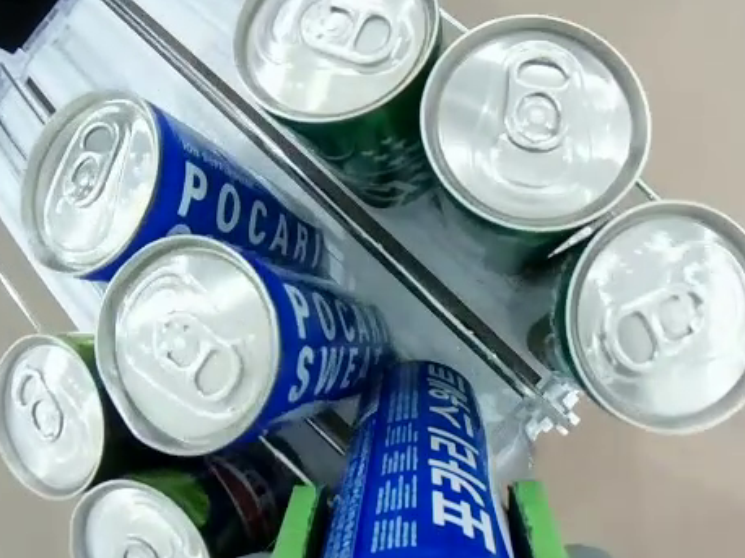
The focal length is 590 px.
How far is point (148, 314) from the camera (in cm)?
11.1
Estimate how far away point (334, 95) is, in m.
0.13
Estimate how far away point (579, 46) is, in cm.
12.2
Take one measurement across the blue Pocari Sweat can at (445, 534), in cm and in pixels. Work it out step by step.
Actual size ≈ 4.2 cm
Edges: (326, 534), (511, 534)
Size in pixels = 511 − 326 = 185 px
